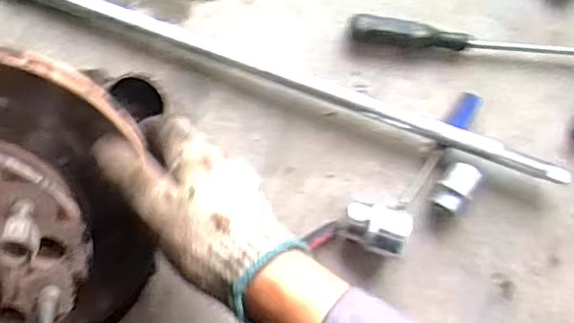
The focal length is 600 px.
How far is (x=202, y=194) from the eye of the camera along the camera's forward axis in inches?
13.65

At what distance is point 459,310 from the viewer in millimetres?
537

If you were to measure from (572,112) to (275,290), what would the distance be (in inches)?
13.79

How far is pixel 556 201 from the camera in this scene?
21.78 inches

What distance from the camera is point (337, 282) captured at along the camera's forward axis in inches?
13.56

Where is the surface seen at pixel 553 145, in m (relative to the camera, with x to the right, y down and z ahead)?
(0.222, -0.016, 0.553)

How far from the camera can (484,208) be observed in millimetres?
541

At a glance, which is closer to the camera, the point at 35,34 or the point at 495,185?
the point at 35,34

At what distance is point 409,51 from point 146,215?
0.281m

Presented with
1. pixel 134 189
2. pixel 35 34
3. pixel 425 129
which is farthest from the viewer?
pixel 425 129

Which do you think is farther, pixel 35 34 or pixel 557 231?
pixel 557 231

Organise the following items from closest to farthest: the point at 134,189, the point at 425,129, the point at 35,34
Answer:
the point at 134,189 < the point at 35,34 < the point at 425,129

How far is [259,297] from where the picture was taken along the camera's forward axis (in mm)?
334

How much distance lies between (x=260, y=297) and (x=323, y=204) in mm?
188

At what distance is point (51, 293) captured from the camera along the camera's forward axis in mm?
382

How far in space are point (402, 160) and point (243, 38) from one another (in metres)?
0.170

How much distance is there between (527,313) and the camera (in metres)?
0.546

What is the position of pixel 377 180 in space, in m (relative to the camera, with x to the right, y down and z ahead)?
(0.073, 0.015, 0.524)

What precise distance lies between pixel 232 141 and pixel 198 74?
0.064 metres

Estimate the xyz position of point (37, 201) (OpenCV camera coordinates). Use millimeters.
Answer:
(-148, 24, 343)

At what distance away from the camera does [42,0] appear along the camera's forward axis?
0.476 metres

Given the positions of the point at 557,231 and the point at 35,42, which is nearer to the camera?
the point at 35,42
